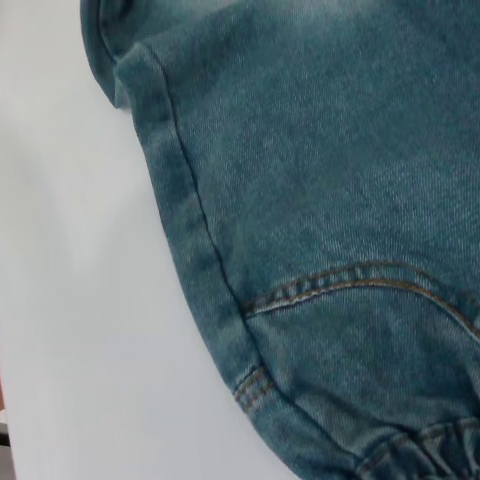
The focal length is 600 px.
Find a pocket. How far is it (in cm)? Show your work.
Pixel: (374, 347)
Edge pixels: (276, 384), (478, 320)
Apparent size = √((478 − 276)² + (384 − 320)²) = 212 px
True size ≈ 8.0 cm
Depth = focal length × true size ÷ apparent size = 600 × 8.0 ÷ 212 = 22.6 cm
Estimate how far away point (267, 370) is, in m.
0.248
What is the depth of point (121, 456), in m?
0.260
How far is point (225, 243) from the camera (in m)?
0.277
